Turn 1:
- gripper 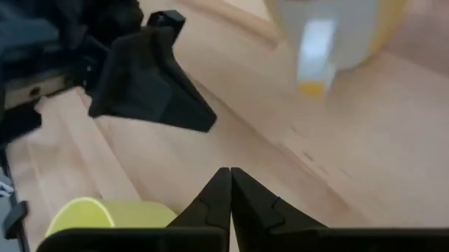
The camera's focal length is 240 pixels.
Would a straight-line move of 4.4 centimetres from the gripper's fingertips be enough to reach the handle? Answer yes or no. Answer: no
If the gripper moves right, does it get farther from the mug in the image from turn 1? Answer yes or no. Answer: no
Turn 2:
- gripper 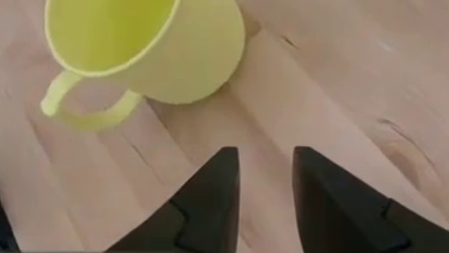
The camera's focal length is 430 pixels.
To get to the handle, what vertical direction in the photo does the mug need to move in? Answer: down
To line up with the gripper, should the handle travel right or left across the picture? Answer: right
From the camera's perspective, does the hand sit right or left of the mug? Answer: right
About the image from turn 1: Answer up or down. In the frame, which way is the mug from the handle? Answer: up
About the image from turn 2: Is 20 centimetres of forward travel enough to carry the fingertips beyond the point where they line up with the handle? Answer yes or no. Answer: yes
